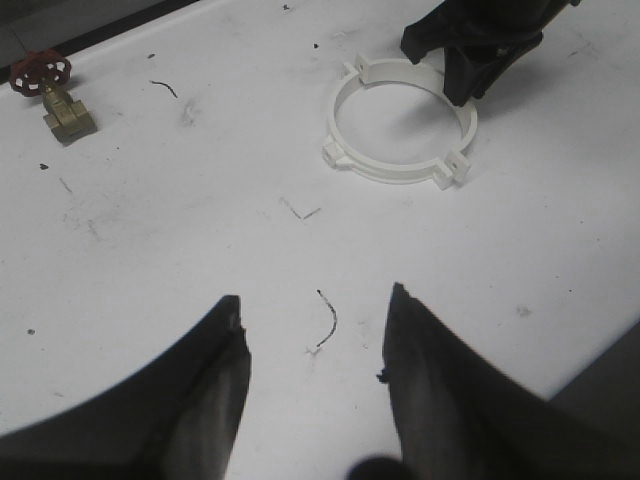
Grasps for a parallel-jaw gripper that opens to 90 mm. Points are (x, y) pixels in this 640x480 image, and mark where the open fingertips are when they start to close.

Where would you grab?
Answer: [[5, 105], [85, 58]]

